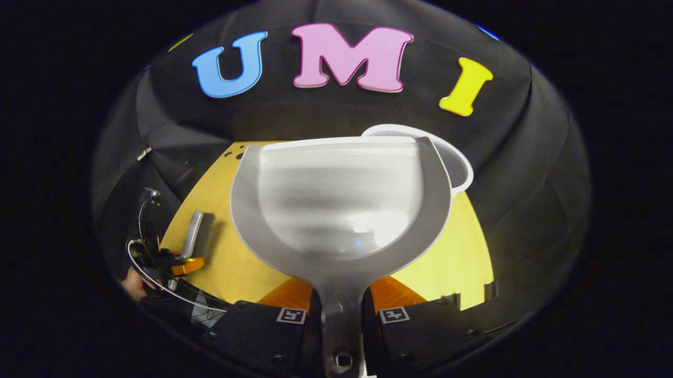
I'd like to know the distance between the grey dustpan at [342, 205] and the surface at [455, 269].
Straight line: 43.7 cm.
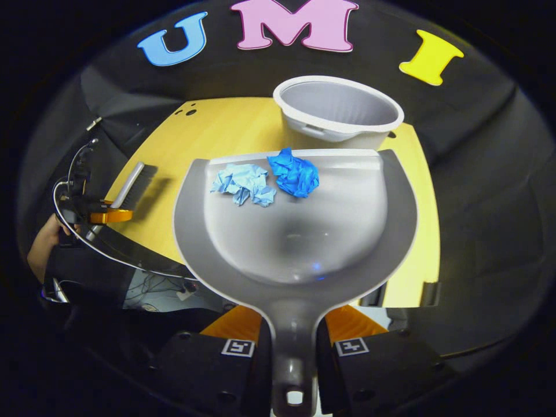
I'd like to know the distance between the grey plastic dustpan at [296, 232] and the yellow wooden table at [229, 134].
Straight line: 35.7 cm.
